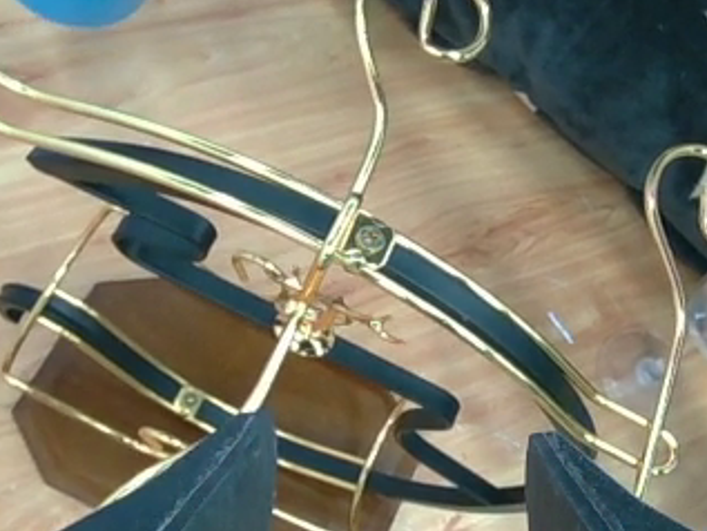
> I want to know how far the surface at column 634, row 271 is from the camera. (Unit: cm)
61.9 centimetres
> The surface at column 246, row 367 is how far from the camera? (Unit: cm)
51.3 centimetres
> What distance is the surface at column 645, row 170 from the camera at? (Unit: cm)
55.6 centimetres
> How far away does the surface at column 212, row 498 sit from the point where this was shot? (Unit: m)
0.105 metres
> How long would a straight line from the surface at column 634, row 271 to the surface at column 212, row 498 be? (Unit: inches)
22.0 inches
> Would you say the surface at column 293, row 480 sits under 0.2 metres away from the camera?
nope
